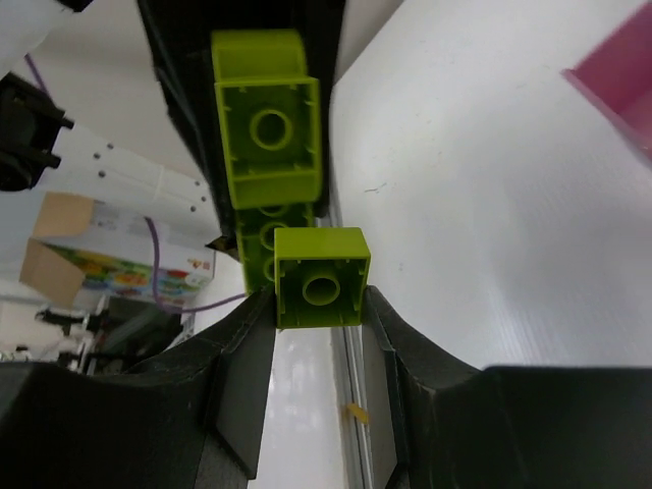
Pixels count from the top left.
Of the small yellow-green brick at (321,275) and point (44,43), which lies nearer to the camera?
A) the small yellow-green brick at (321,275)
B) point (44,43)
A
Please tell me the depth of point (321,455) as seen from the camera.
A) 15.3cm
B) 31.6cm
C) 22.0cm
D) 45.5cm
D
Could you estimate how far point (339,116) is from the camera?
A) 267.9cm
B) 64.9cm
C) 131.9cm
B
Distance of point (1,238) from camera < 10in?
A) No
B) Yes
A
